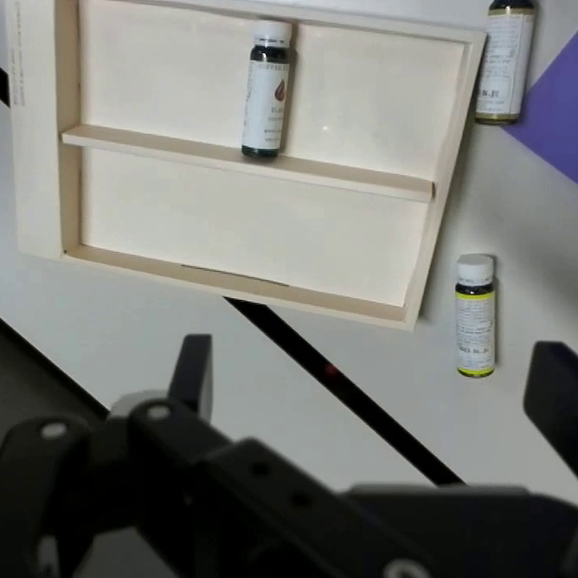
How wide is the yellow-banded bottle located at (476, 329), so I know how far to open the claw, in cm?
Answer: 2.4
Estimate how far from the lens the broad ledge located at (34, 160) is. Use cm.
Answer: 40.1
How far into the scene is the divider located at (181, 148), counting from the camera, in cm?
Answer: 38.5
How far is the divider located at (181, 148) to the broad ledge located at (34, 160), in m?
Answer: 0.103
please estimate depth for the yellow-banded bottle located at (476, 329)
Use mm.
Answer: 374
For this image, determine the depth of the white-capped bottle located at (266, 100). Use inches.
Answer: 13.9
